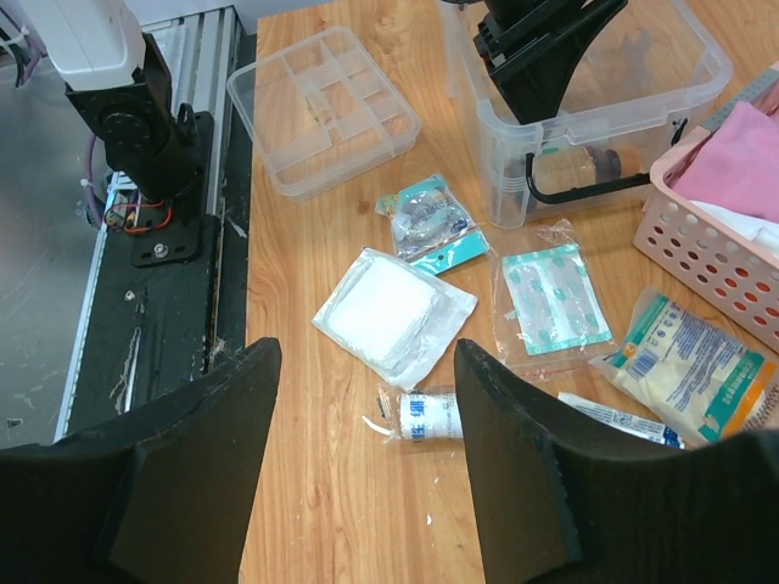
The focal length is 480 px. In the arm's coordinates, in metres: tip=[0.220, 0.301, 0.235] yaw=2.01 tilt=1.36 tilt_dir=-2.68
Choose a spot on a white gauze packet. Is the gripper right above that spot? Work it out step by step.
White gauze packet: pixel (391, 313)
Going straight down, the gripper lands at: (414, 458)
Offset right in the picture: about -0.015 m
Offset up in the picture: about 0.110 m
Picture right, in the arm's axes = (cos(yaw), sin(yaw)) = (cos(2.01), sin(2.01)) = (-0.425, 0.905)
Picture up, in the arm's axes = (-sin(yaw), cos(yaw)) = (-0.905, -0.425)
Move = offset right * picture right + offset up * picture up = -0.015 * (-0.425, 0.905) + 0.110 * (-0.905, -0.425) = (-0.093, -0.060) m
Goal = tip + move = (0.220, 0.301) + (-0.093, -0.060) = (0.127, 0.241) m
Distance to move = sqrt((-0.093)^2 + (-0.060)^2) = 0.111 m
Lined up (within 0.02 m)? 0.111 >= 0.02, so no
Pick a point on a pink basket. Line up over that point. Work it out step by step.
Pink basket: pixel (721, 264)
Going straight down, the gripper lands at: (414, 458)
Offset right in the picture: about 0.218 m
Offset up in the picture: about 0.112 m
Picture right, in the arm's axes = (cos(yaw), sin(yaw)) = (cos(2.01), sin(2.01)) = (-0.425, 0.905)
Picture up, in the arm's axes = (-sin(yaw), cos(yaw)) = (-0.905, -0.425)
Move = offset right * picture right + offset up * picture up = 0.218 * (-0.425, 0.905) + 0.112 * (-0.905, -0.425) = (-0.194, 0.150) m
Goal = tip + move = (0.220, 0.301) + (-0.194, 0.150) = (0.026, 0.451) m
Distance to move = sqrt((-0.194)^2 + 0.150^2) = 0.245 m
Already lined up (within 0.02 m)? 0.245 >= 0.02, so no
